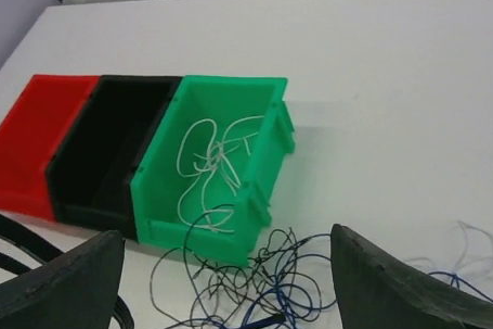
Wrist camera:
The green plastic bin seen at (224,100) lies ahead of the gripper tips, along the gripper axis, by 11.1 inches.
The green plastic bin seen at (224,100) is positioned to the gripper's left.
